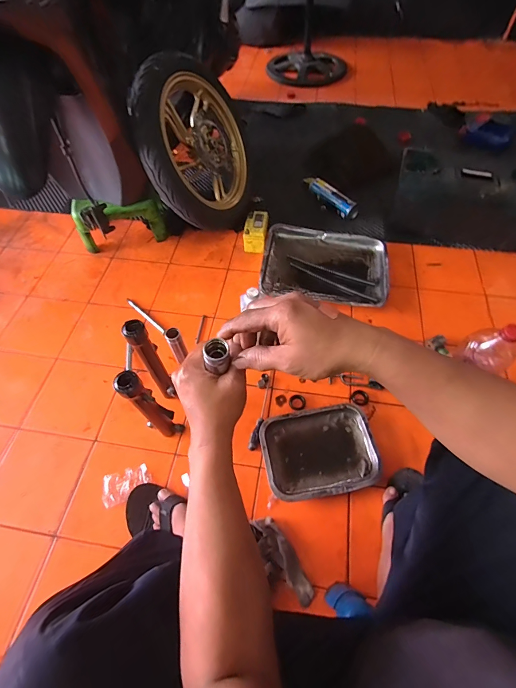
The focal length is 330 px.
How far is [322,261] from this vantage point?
3.586 feet

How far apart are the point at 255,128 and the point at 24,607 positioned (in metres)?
1.984

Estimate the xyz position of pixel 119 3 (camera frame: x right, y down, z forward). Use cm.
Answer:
(-38.2, -93.6, 91.0)

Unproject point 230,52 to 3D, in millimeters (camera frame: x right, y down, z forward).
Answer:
(-105, -1107, 1256)

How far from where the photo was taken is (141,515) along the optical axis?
0.689m

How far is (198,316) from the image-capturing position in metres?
0.991

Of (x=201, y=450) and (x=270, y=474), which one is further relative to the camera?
(x=270, y=474)

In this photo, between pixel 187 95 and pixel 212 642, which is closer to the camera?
pixel 212 642

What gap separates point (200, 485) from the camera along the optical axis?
1.079 ft

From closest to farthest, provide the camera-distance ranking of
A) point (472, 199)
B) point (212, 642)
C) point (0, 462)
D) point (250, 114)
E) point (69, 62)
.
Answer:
1. point (212, 642)
2. point (69, 62)
3. point (0, 462)
4. point (472, 199)
5. point (250, 114)

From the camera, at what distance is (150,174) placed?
3.006 ft

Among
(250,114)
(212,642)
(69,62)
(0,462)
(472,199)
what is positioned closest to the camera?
(212,642)

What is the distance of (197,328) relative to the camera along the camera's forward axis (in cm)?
95.5

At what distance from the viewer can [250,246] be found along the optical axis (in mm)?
1103

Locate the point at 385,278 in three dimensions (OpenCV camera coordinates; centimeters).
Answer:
(38.7, -19.9, 100.8)

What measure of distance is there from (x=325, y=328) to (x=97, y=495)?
693 millimetres

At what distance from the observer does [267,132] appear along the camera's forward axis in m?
1.713

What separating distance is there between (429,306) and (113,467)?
3.161 feet

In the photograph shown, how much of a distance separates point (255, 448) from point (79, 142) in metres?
0.945

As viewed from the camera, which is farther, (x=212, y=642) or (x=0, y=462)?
(x=0, y=462)

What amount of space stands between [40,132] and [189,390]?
624 millimetres

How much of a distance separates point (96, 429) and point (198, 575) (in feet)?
2.018

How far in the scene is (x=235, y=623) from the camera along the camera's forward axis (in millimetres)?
278
